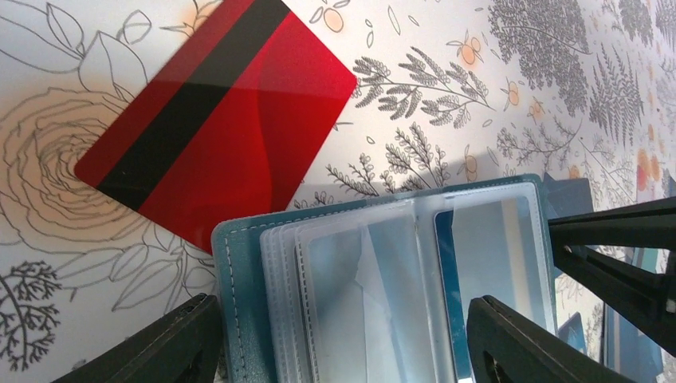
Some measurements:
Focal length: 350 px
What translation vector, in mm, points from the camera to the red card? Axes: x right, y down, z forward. -41, -9, 101
